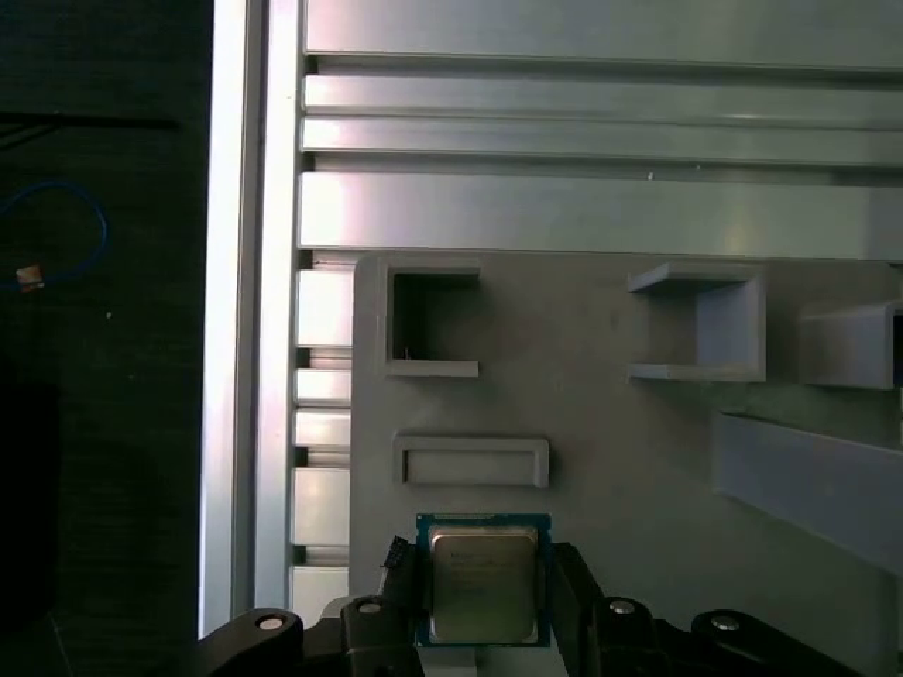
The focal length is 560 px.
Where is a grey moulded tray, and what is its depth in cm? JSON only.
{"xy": [703, 330], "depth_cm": 21.4}
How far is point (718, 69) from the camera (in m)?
0.23
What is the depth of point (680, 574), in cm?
21.8
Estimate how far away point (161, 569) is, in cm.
106.2
